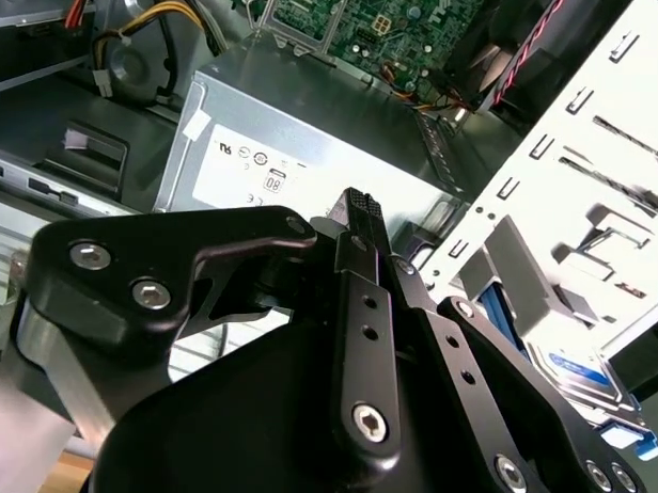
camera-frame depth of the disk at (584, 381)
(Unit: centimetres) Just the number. 32.1
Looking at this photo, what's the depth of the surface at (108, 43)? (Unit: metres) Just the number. 0.314
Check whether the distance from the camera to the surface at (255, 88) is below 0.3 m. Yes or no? yes
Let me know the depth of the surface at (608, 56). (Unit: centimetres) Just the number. 15.7
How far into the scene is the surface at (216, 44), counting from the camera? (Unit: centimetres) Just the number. 29.0
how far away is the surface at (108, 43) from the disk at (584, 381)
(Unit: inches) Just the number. 17.5
